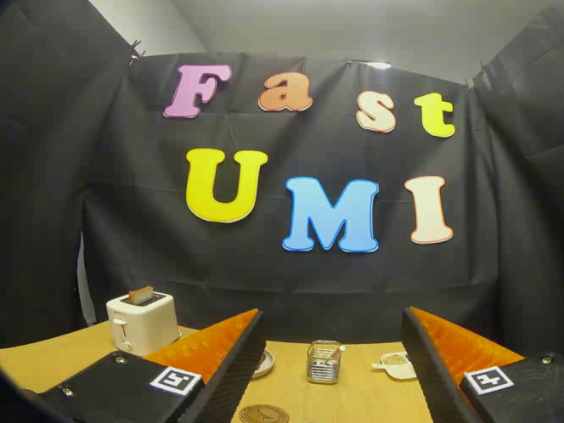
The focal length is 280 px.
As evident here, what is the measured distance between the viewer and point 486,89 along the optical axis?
0.82 m

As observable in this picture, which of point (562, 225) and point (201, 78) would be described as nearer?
point (562, 225)

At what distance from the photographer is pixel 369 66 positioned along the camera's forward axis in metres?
1.05

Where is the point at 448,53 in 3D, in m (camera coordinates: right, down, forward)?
(1.330, -1.567, 1.673)

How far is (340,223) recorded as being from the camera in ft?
2.98

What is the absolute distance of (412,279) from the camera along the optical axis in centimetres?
81.2

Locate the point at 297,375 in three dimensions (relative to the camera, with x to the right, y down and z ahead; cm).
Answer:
(1.4, 44.2, 54.8)

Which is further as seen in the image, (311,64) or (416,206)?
(311,64)

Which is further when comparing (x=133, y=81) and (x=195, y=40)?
(x=195, y=40)

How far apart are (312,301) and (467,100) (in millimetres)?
1124

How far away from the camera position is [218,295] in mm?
939

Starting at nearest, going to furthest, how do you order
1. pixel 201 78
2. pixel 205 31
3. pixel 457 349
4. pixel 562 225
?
pixel 457 349
pixel 562 225
pixel 201 78
pixel 205 31

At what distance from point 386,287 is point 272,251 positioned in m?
0.40

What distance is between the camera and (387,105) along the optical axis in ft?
3.26

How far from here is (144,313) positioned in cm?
59.3

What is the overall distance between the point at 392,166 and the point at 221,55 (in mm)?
1085

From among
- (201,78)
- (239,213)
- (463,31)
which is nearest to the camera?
(239,213)

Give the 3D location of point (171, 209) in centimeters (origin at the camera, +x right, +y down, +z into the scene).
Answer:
(-44.4, -0.7, 104.7)

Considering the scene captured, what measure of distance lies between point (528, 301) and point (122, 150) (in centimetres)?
173.6

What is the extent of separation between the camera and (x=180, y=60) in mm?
1262

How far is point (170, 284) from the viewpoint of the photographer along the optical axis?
0.99m

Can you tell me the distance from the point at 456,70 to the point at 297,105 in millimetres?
1705

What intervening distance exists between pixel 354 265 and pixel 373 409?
55.0 centimetres
